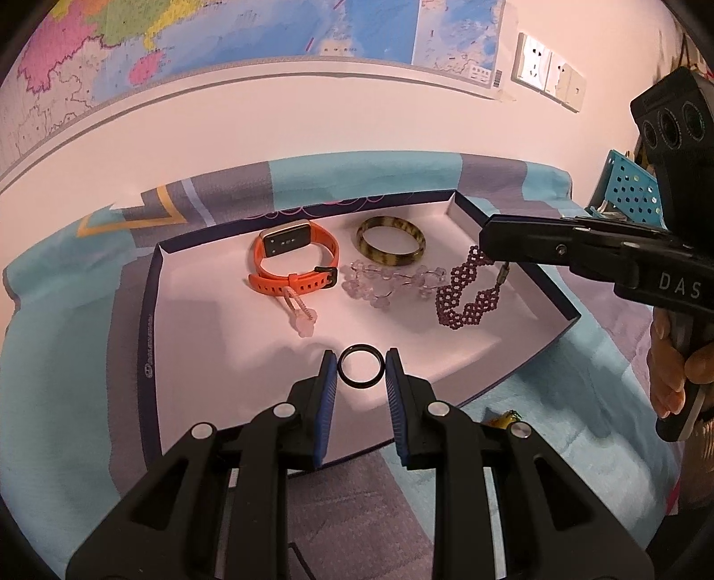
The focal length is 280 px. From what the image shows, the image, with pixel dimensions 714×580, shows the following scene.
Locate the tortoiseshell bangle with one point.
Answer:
(390, 241)

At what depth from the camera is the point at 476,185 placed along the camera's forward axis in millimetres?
365

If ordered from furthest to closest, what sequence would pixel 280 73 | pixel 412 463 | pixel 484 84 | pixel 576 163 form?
pixel 576 163
pixel 484 84
pixel 280 73
pixel 412 463

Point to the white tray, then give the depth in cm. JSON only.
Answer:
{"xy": [151, 312], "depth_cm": 14.4}

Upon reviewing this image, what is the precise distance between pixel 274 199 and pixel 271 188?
0.042 ft

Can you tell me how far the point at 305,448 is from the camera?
0.215 feet

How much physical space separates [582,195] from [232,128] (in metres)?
0.86

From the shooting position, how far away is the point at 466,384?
159mm

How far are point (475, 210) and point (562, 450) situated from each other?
0.23m

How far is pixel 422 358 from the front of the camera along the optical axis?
16.9 cm

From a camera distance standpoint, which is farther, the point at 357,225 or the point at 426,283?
the point at 357,225

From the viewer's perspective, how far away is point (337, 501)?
109 mm

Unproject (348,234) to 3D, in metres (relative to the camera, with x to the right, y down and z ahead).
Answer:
(-0.010, -0.049, 0.243)

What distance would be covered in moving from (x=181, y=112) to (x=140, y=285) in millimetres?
166

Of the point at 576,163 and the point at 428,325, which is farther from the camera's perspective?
the point at 576,163

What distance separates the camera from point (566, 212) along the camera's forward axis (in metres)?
0.37

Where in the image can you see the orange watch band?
[294,263]

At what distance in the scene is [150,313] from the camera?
0.14 meters

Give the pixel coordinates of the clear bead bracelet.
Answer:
[392, 283]

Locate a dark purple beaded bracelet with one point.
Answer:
[458,288]

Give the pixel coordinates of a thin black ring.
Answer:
(361, 367)

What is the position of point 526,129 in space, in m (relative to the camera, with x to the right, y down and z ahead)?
(0.285, -0.272, 0.347)

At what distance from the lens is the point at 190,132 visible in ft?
0.65
